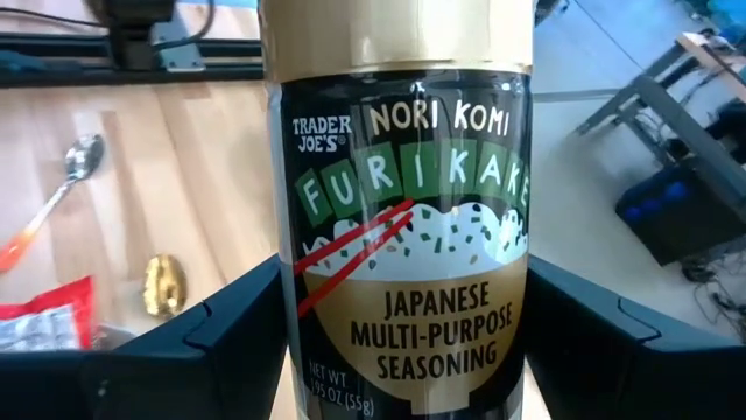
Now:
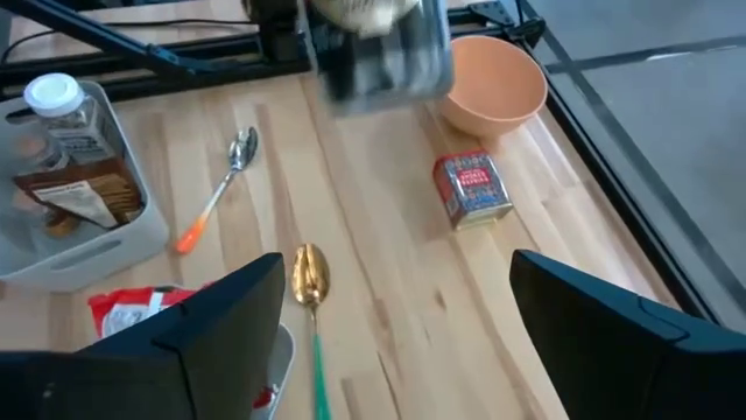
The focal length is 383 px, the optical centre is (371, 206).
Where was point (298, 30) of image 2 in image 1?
[155, 41]
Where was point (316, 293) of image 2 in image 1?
[172, 302]
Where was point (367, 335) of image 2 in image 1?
hidden
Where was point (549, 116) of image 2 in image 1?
hidden
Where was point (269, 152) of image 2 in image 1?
[119, 161]
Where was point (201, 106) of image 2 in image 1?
[28, 107]
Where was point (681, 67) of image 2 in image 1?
hidden
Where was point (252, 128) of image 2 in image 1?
[98, 136]
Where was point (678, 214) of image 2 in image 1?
hidden
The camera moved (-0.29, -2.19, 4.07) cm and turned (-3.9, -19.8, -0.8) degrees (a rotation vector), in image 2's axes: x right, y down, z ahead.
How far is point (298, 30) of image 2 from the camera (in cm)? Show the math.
Same point in image 1: (155, 41)
Lens distortion: small
Without the rotation = (155, 41) rotated by (3.9, 19.8, 0.8) degrees = (305, 29)
Disparity in x = 305 - 298 = 7 px, too small to triangulate
Estimated depth ≈ 50.4 cm
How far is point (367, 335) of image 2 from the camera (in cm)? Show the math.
Same point in image 1: hidden, so can't triangulate
Estimated depth ≈ 39.4 cm
